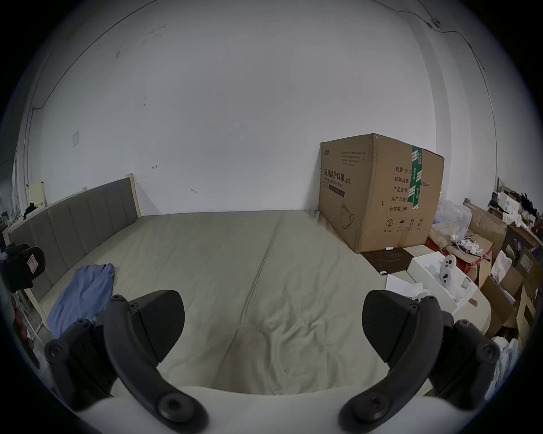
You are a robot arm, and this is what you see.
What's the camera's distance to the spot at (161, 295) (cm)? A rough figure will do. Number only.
6

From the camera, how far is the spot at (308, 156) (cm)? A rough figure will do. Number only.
106

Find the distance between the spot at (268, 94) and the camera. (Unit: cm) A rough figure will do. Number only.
89

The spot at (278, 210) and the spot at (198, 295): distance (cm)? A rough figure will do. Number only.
83

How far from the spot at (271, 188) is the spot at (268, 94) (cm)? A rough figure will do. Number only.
68

